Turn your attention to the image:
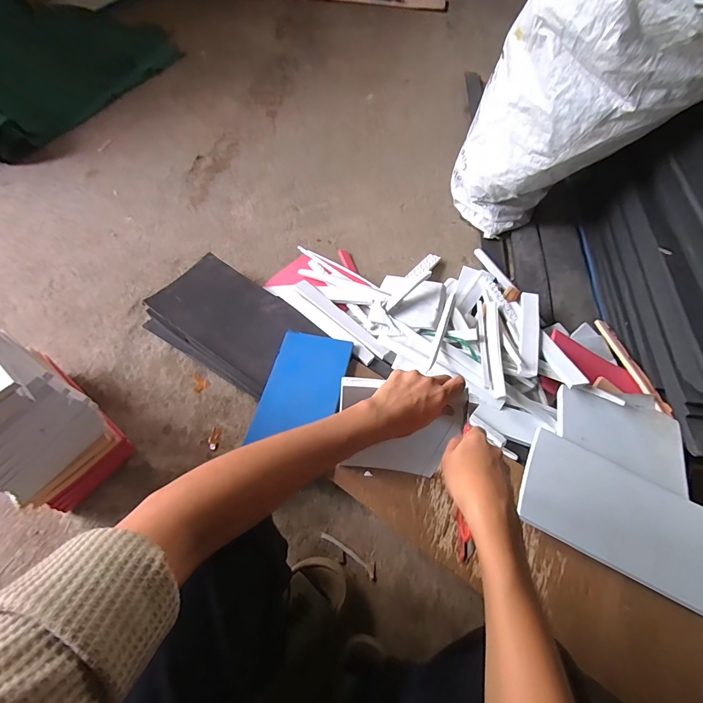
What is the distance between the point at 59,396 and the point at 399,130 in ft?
4.58

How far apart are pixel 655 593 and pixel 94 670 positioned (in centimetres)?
74.7

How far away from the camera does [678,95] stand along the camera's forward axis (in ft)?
2.27

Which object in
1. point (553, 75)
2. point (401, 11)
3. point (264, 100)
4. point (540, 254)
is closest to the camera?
point (553, 75)

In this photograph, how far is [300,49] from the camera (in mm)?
1868

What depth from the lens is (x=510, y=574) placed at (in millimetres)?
270

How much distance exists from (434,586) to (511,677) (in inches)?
16.92

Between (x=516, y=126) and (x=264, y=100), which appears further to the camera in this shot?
(x=264, y=100)

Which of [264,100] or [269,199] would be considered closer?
[269,199]

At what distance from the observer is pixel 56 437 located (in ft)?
1.81

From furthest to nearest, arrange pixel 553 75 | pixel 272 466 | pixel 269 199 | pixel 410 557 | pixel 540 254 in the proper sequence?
1. pixel 269 199
2. pixel 540 254
3. pixel 553 75
4. pixel 410 557
5. pixel 272 466

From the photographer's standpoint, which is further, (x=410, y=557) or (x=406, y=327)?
(x=406, y=327)

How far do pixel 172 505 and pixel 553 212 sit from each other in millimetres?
1372

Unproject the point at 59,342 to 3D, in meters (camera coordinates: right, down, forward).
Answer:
(-0.677, -0.020, 0.857)

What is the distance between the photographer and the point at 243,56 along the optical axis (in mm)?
1756

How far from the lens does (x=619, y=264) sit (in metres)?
0.94

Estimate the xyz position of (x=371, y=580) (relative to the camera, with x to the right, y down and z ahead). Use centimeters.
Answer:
(3.5, 39.4, 63.5)

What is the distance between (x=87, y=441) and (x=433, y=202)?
110.2cm

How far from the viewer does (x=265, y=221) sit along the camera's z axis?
1.12m

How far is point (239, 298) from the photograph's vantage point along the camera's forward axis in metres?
0.87

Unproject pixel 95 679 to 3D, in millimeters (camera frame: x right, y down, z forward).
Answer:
(-115, 147, 165)

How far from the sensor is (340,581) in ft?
1.94

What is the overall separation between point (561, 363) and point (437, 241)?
1.701 ft
